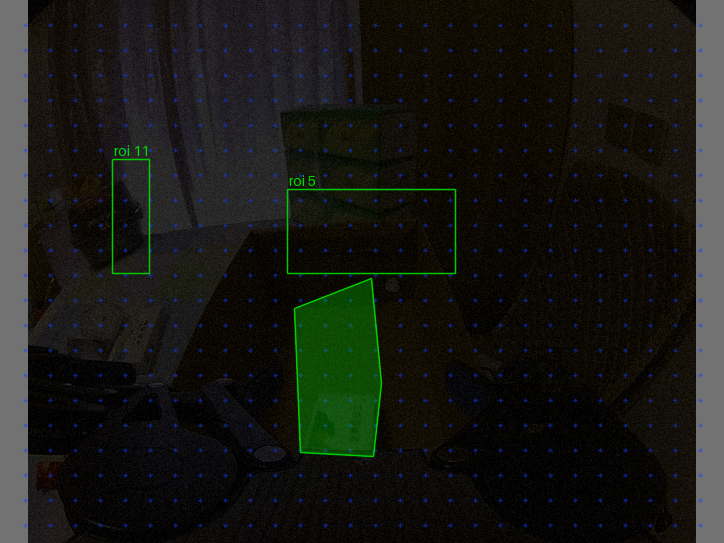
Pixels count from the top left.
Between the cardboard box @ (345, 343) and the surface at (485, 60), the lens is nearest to the cardboard box @ (345, 343).
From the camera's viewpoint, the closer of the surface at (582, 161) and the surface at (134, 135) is the surface at (582, 161).
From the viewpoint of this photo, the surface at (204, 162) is 131.3 cm away.
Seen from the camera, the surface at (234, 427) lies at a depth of 6.5 cm.
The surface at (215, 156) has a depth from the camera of 130.9 cm.
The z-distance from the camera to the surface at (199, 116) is 117.4 cm.
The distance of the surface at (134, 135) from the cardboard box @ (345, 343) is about 160.5 cm.
